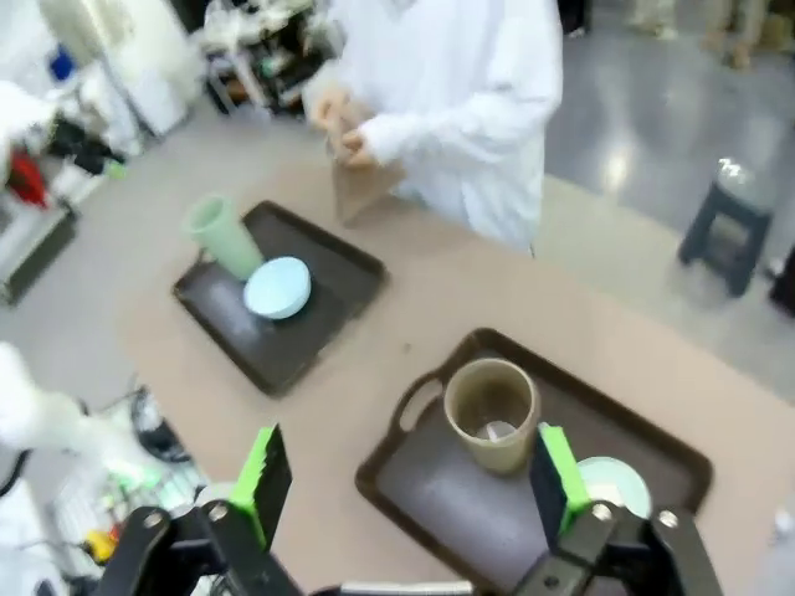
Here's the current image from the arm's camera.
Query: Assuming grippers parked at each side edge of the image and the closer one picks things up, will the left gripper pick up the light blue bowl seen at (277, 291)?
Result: yes
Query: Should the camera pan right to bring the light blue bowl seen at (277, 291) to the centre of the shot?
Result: no
